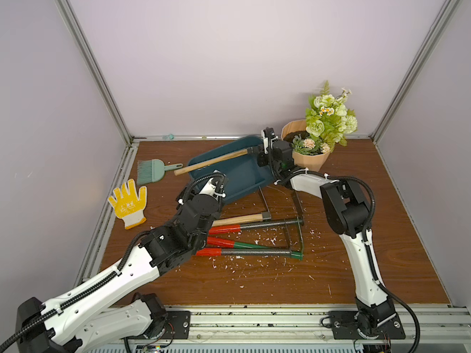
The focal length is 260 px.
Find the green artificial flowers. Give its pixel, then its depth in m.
(329, 124), 0.897 m
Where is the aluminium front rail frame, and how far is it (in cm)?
(211, 326), 76.5 cm
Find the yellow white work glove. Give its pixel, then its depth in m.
(129, 207), 1.004 m
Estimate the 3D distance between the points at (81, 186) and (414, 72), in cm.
138.6
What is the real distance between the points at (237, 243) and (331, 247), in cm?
32.8
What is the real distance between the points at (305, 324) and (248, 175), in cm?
61.1
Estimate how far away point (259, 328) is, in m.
0.76
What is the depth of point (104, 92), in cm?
104.0
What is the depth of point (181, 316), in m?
0.76
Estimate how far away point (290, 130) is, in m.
1.07
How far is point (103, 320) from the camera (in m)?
0.54
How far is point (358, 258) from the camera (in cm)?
63.3
